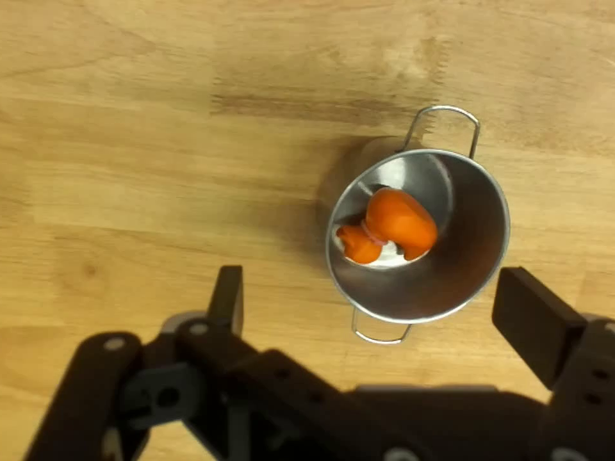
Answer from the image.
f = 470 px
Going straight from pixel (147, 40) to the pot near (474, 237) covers 0.223 meters.
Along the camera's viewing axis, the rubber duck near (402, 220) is 0.274 meters out.
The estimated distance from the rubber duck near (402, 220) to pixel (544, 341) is 0.144 meters.
